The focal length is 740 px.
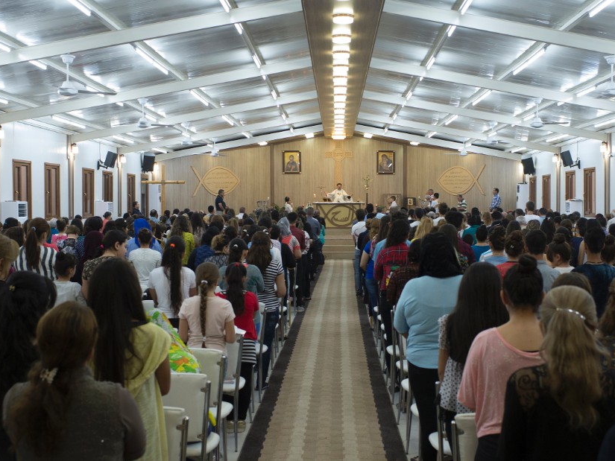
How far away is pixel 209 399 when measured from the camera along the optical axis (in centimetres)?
406

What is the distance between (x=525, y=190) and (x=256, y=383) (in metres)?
22.4

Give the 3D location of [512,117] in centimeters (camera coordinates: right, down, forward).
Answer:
(543, -300, 1951)

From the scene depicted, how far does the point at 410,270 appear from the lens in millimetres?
5580

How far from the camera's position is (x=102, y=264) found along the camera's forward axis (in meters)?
2.89

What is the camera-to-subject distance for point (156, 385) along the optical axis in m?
2.94

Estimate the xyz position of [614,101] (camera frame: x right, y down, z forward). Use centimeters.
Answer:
(655, -275, 1568)

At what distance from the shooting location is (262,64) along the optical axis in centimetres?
1521

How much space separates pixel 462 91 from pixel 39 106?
31.1 feet

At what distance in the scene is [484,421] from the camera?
2.91 metres

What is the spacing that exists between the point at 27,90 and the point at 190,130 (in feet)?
32.6

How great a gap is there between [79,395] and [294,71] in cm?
1475

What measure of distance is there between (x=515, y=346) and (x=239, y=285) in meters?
3.14

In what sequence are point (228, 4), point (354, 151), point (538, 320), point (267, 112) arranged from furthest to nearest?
point (354, 151)
point (267, 112)
point (228, 4)
point (538, 320)

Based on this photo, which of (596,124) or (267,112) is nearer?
(596,124)

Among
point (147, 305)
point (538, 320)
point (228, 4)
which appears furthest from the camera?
point (228, 4)

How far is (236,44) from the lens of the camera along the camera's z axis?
1312 centimetres

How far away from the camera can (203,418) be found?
3.89m

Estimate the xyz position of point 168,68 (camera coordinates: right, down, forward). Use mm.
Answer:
(-2624, -3077, 14037)

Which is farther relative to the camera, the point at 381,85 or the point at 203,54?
the point at 381,85

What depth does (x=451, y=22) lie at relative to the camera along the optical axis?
10.8 m

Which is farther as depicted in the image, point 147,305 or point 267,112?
point 267,112

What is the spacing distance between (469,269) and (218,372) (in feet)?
5.65
